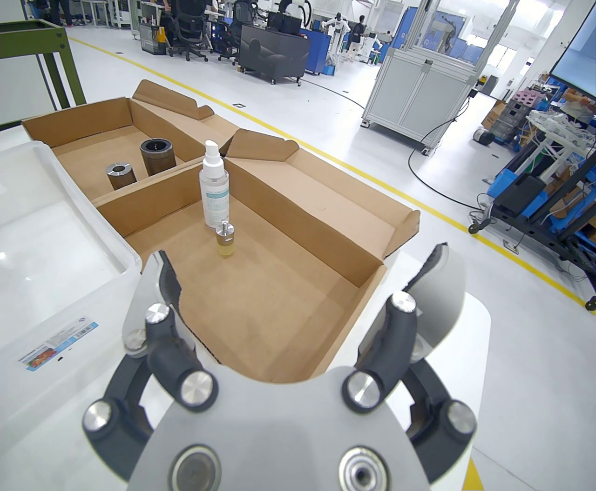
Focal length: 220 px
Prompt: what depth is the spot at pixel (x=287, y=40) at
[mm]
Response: About 3171 millimetres.

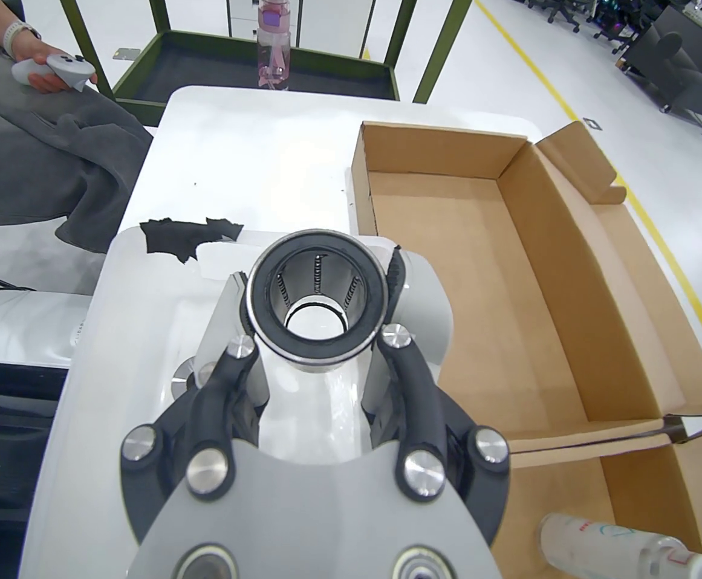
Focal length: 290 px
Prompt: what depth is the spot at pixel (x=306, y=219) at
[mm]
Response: About 326 millimetres.

